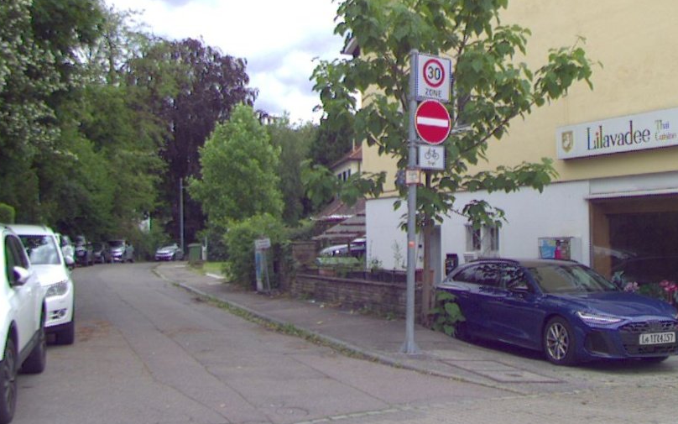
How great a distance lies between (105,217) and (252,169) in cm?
1238

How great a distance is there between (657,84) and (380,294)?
235 inches

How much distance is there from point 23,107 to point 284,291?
8116 mm

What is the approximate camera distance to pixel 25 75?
50.9 feet

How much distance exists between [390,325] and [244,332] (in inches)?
92.6

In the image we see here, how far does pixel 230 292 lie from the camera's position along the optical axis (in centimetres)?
2159

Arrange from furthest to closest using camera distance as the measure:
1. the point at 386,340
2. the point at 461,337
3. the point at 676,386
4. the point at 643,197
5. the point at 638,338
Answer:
the point at 643,197 → the point at 461,337 → the point at 386,340 → the point at 638,338 → the point at 676,386

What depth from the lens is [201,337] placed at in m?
12.4

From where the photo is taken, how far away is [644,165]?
14384mm

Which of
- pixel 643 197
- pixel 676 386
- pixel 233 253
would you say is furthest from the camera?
pixel 233 253

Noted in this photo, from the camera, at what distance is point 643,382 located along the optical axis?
9.79 metres

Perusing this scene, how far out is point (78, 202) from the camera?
46.5 meters

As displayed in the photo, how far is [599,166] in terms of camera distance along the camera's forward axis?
1528 centimetres

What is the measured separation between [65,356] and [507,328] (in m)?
6.38

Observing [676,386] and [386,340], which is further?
[386,340]

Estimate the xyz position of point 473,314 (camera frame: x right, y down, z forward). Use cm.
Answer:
(224, 163, 1367)

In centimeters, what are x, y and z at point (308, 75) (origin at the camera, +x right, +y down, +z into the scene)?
(-53, -233, 1500)

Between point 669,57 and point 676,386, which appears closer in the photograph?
point 676,386

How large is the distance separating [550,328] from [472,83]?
495 cm

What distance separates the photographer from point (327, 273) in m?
18.5

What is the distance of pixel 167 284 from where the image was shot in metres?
25.8

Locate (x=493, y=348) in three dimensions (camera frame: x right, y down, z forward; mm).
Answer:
(2291, 1944, 12235)

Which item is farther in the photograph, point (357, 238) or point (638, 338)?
point (357, 238)
